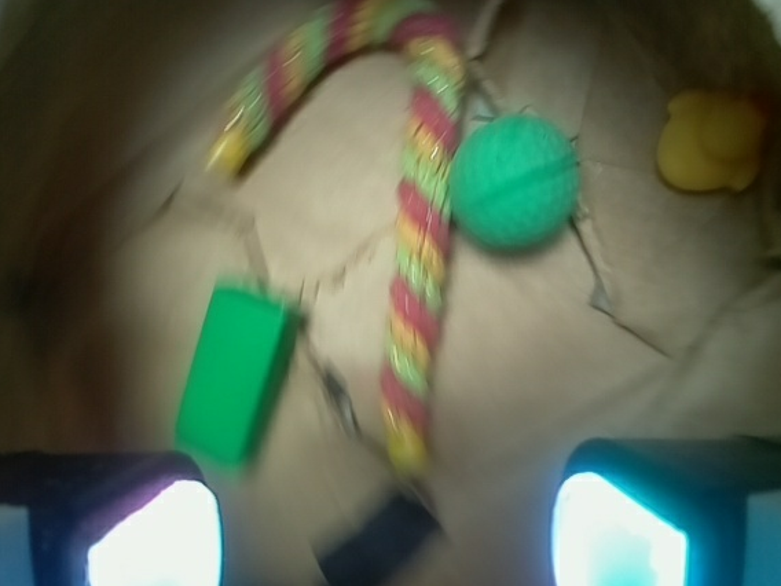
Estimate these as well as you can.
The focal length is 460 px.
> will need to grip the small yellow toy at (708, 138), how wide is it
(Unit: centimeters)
Just about 3 cm.
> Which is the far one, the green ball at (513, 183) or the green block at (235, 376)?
The green block, I'd say.
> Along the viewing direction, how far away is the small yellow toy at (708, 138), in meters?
Approximately 0.13 m.
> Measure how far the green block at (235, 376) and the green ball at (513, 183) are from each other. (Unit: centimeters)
11 cm or so.
